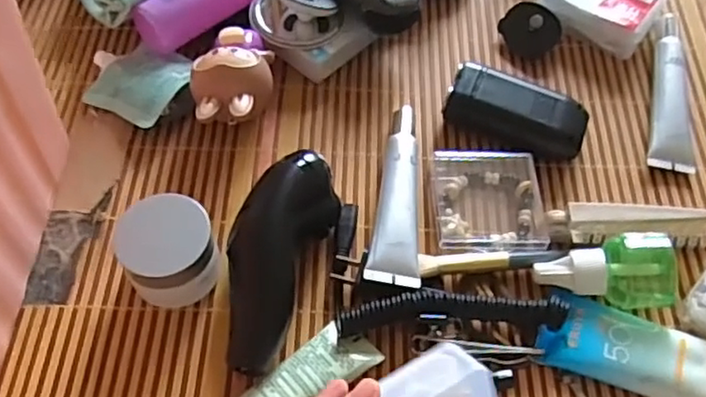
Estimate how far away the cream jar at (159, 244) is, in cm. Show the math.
Edge pixels: (167, 193), (167, 308)
Real size ~ 6.7 cm
Size in the image = 308 - 193 = 115 px
Focal length ~ 640 px
Distance = focal length * real size / size in the image = 640 * 6.7 / 115 = 37.3 cm
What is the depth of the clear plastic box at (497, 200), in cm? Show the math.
Edge pixels: (432, 200), (541, 200)
Real size ~ 7.2 cm
Size in the image = 541 - 432 = 109 px
Distance = focal length * real size / size in the image = 640 * 7.2 / 109 = 42.3 cm
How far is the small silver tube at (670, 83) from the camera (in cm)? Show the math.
Edge pixels: (663, 14), (678, 172)
Real size ~ 11.8 cm
Size in the image = sqrt((678 - 663)**2 + (172 - 14)**2) = 159 px
Distance = focal length * real size / size in the image = 640 * 11.8 / 159 = 47.5 cm
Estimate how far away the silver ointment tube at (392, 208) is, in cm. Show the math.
Edge pixels: (404, 104), (404, 287)
Real size ~ 11.7 cm
Size in the image = 287 - 104 = 183 px
Distance = focal length * real size / size in the image = 640 * 11.7 / 183 = 40.9 cm
